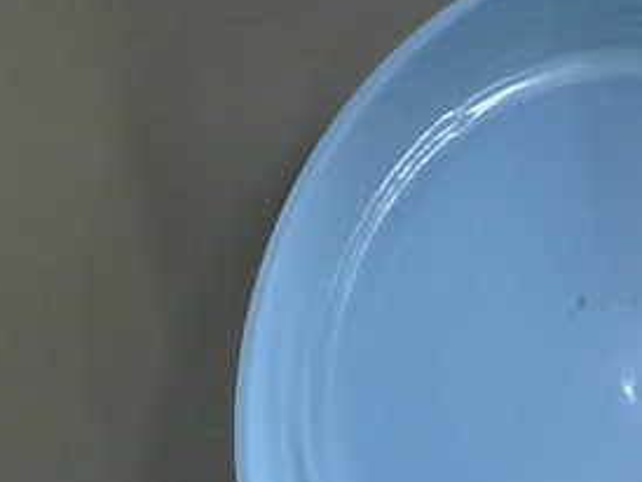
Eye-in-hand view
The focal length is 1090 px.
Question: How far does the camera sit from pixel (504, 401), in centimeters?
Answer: 24.6 cm.

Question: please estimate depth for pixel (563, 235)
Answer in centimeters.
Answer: 24.7 cm.

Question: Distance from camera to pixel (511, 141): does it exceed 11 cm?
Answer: Yes.

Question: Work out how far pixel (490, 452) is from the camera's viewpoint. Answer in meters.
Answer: 0.246 m.

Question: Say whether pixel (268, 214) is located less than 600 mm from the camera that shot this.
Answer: Yes.

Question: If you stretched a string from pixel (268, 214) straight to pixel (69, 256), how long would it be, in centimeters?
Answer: 4.4 cm.

